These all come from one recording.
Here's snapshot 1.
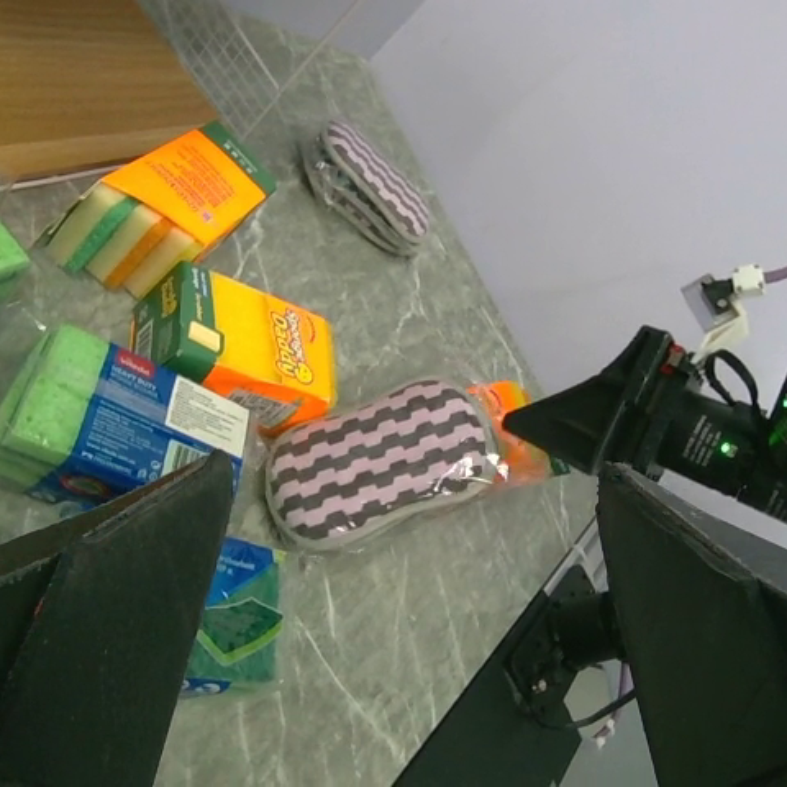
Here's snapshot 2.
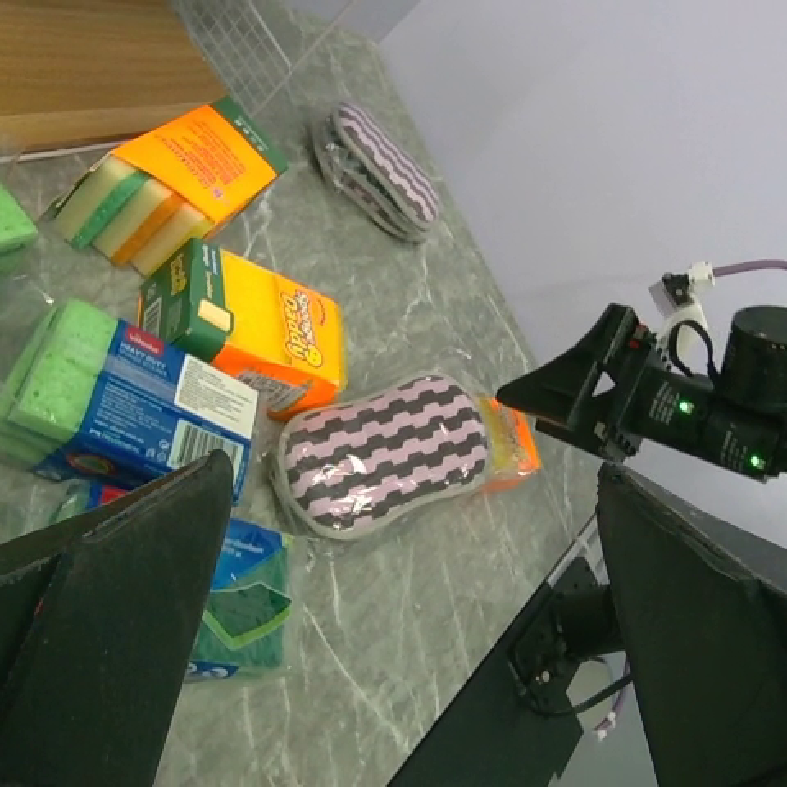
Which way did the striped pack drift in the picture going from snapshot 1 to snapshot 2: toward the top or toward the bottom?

toward the bottom

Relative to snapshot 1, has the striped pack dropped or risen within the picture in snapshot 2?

dropped

